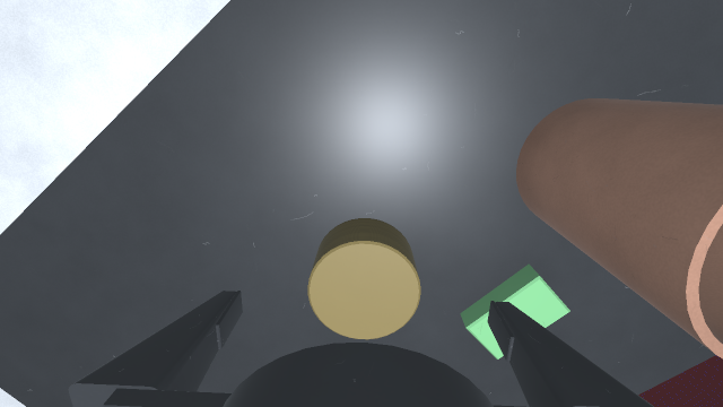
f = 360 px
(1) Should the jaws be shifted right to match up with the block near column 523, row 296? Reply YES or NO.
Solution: YES
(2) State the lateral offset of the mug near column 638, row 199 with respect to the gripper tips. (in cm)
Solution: Estimate: 8.0 cm right.
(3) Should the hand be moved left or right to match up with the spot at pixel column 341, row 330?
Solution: It's left for the spot at pixel column 341, row 330.
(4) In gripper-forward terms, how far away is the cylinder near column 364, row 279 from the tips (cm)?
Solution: Roughly 2.8 cm ahead of the tips.
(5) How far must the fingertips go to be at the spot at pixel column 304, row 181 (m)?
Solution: The spot at pixel column 304, row 181 is 0.078 m away.
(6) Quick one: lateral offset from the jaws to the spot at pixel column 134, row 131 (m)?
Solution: 0.121 m left to line up with the spot at pixel column 134, row 131.
